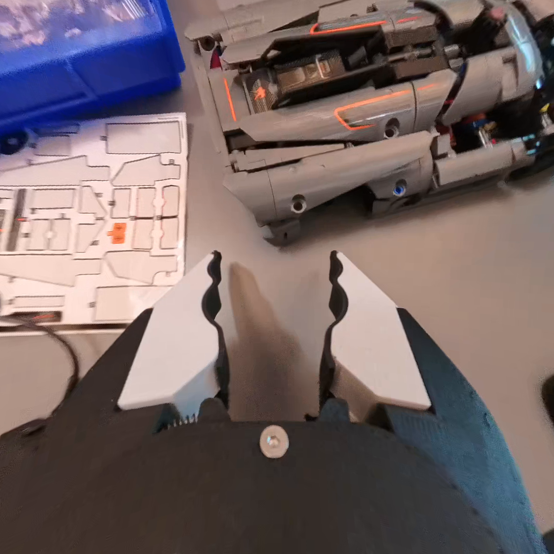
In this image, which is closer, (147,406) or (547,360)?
(147,406)

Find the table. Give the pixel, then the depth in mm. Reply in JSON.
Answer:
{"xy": [452, 289], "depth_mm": 172}

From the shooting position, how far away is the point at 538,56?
0.394 ft

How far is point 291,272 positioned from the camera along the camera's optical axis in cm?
17.1

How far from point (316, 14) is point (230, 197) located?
0.360 feet

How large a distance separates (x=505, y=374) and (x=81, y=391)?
23.7cm

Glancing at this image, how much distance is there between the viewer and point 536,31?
149mm

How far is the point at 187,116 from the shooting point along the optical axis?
0.610 ft

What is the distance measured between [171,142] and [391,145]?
15.5 cm

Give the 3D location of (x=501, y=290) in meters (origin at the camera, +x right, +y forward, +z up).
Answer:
(0.164, 0.173, -0.009)

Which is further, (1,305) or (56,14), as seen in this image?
(56,14)

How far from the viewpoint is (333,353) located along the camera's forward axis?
7.2 cm

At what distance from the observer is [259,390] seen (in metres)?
0.158

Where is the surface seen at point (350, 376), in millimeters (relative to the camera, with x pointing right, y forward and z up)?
(21, 66, -28)

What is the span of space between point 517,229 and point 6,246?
1.228 ft

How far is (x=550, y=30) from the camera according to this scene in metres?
0.146

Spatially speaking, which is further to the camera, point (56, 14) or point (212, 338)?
point (56, 14)

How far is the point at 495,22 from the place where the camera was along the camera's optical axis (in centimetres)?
10.9
